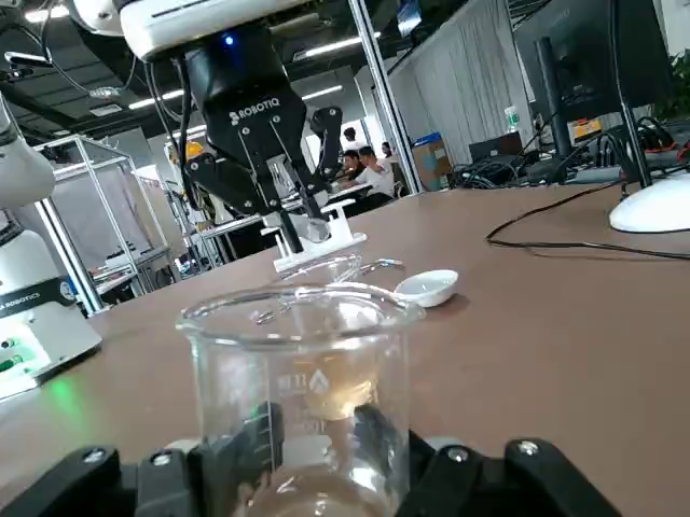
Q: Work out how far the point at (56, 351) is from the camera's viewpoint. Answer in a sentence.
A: The point at (56, 351) lies at roughly 69.1cm from the camera.
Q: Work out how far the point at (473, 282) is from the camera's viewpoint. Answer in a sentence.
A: The point at (473, 282) lies at roughly 46.6cm from the camera.
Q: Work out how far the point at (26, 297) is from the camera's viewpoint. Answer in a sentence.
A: The point at (26, 297) lies at roughly 67.4cm from the camera.
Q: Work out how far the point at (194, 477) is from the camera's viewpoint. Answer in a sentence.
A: The point at (194, 477) lies at roughly 9.6cm from the camera.
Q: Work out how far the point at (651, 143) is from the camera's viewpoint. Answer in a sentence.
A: The point at (651, 143) lies at roughly 74.9cm from the camera.
